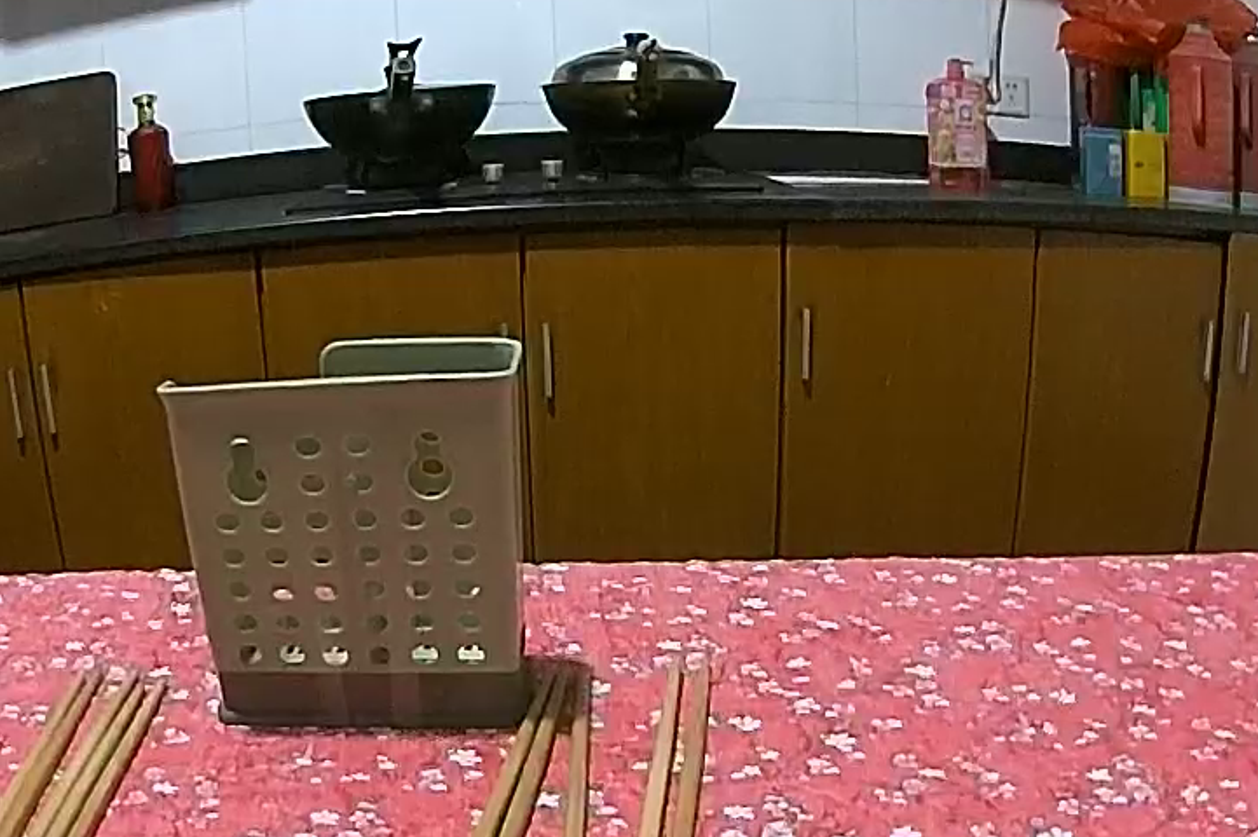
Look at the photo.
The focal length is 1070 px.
Rotate the picture 90 degrees anticlockwise: which edge, bottom or top, is the perforated pale metal utensil holder at pixel (356,520) now closer to?
Answer: bottom
On which side should I place a label so it stays clear of the perforated pale metal utensil holder at pixel (356,520), left or right?
Answer: right
